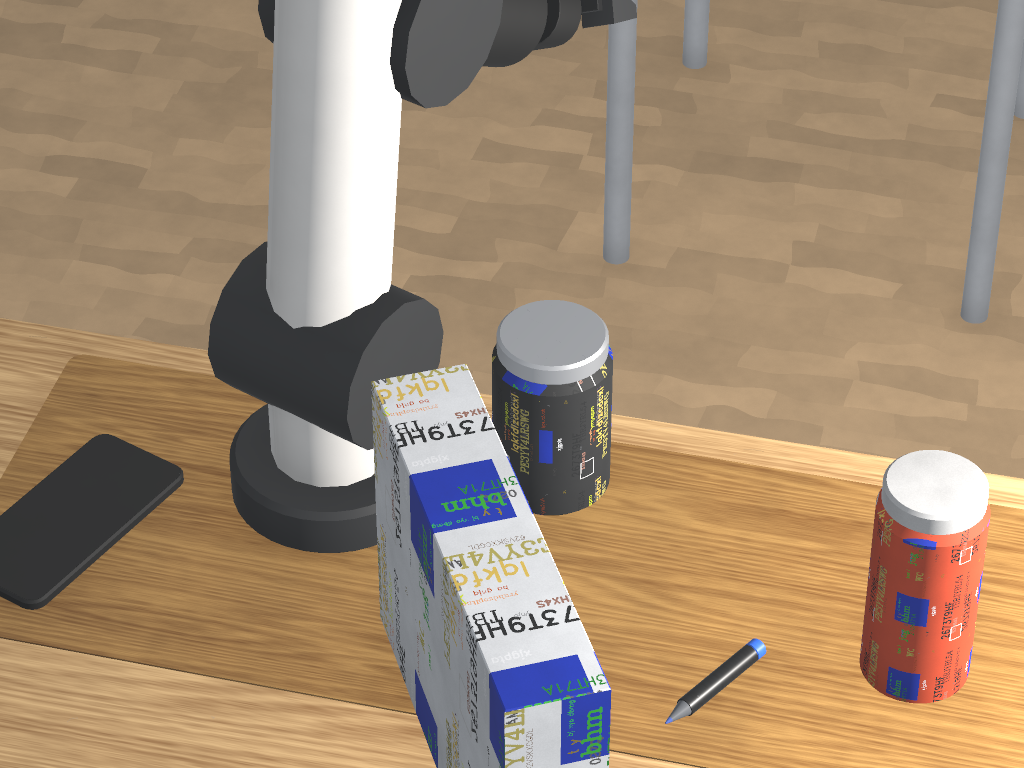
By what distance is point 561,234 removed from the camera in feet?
10.554

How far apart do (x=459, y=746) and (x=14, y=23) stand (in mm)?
2036

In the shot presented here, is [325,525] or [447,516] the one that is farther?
[325,525]

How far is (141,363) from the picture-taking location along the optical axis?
80.53 inches

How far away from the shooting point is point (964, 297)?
3090mm

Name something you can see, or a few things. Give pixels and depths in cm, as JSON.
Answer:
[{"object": "jar", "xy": [925, 576], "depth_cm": 172.4}, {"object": "box", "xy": [476, 589], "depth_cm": 160.0}]

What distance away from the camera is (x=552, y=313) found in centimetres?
188.5

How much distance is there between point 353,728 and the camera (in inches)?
70.27

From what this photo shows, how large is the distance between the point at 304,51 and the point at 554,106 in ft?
5.560

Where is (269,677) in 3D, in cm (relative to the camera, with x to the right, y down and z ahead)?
(-14.6, 17.7, 181.5)

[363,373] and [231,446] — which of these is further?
[231,446]

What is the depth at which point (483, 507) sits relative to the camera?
165.0 centimetres

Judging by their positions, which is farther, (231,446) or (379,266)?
(231,446)

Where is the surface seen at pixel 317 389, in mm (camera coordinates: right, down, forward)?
(-117, 3, 1819)

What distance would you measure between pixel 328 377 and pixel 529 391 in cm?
13.0

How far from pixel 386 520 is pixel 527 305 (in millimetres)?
197

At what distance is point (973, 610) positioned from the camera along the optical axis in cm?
176.1

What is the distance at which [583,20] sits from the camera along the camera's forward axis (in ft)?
6.272
